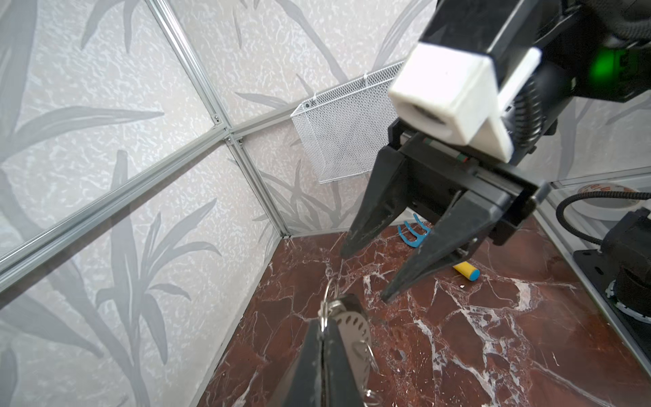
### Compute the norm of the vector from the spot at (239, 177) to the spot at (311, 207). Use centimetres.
25.7 cm

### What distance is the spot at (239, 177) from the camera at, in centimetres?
73.4 cm

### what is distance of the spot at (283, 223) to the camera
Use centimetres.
86.6 cm

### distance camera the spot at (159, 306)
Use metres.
0.473 m

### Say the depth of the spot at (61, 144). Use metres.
0.375 m

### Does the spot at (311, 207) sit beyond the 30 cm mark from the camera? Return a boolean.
true

